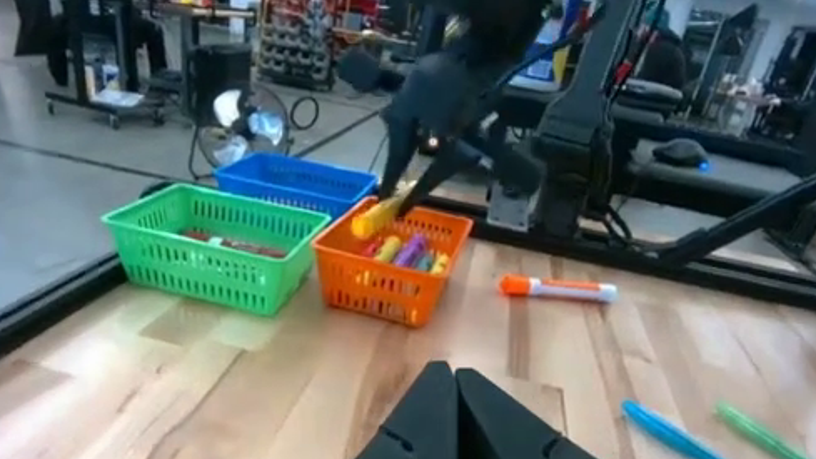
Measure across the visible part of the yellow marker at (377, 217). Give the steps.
True size ≈ 4.9 cm
Edge pixels: (354, 232), (402, 202)
Size in pixels = √((402 - 354)² + (232 - 202)²) = 57 px
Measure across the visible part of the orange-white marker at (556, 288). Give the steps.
True size ≈ 12.0 cm
Edge pixels: (499, 283), (616, 295)
Size in pixels = √((616 - 499)² + (295 - 283)²) = 118 px
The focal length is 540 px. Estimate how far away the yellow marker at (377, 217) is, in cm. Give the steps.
Distance from the camera = focal length × true size / size in pixels = 540 × 4.9 / 57 = 46.4 cm
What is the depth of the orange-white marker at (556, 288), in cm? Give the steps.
Distance from the camera = focal length × true size / size in pixels = 540 × 12.0 / 118 = 54.9 cm
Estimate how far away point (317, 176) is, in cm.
62.4
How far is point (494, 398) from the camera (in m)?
0.089
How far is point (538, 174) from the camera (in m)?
0.416
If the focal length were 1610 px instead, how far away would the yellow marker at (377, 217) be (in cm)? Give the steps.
Distance from the camera = focal length × true size / size in pixels = 1610 × 4.9 / 57 = 138.4 cm
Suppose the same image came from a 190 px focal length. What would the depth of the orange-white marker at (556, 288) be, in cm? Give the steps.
Distance from the camera = focal length × true size / size in pixels = 190 × 12.0 / 118 = 19.3 cm
